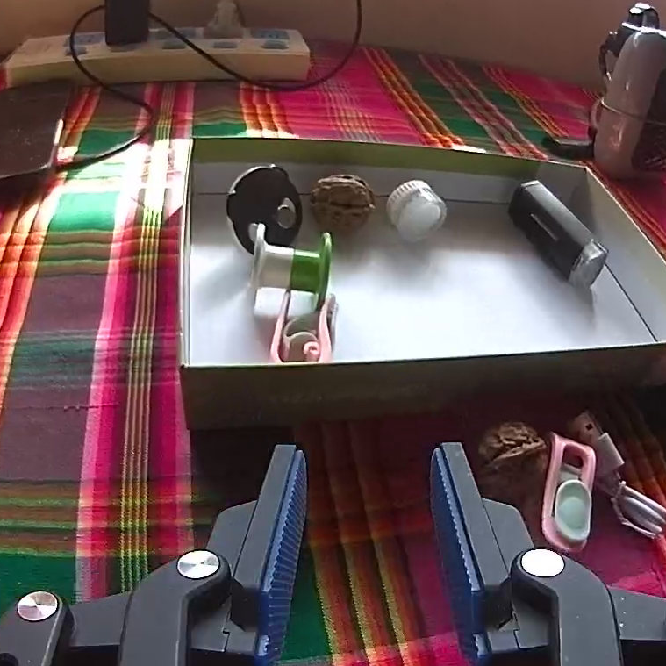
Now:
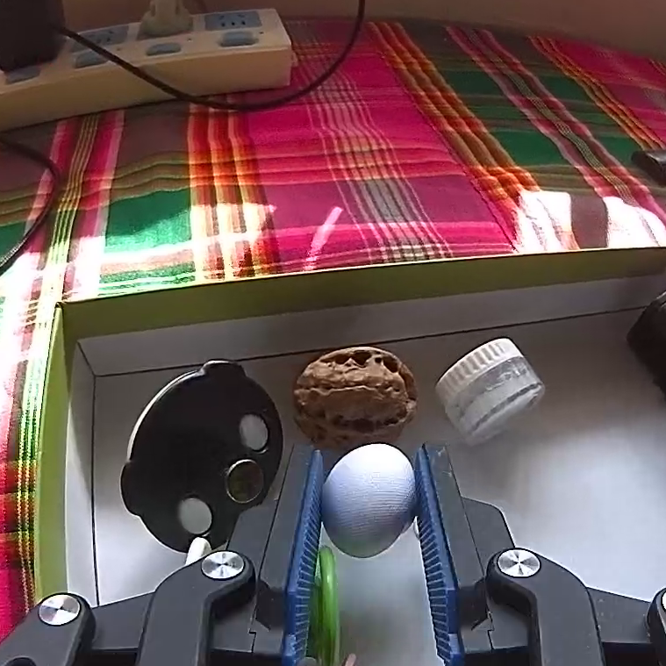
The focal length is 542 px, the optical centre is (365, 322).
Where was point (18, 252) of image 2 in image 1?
[134, 141]
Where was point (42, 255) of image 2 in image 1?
[150, 145]
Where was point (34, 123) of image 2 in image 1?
[129, 81]
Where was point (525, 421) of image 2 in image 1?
[440, 238]
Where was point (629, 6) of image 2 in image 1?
[566, 46]
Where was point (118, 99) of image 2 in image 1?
[190, 75]
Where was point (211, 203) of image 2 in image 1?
[259, 129]
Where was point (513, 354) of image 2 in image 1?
[428, 187]
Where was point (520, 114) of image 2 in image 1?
[462, 110]
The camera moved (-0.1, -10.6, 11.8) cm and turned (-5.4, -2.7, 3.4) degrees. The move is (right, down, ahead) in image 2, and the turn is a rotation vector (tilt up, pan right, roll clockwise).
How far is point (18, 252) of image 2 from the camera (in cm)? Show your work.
In image 1: (134, 141)
Lens distortion: too large to triangulate
Depth by eye ~ 18.5 cm
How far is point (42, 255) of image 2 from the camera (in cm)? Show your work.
In image 1: (150, 145)
Lens distortion: too large to triangulate
Depth by eye ~ 18.5 cm
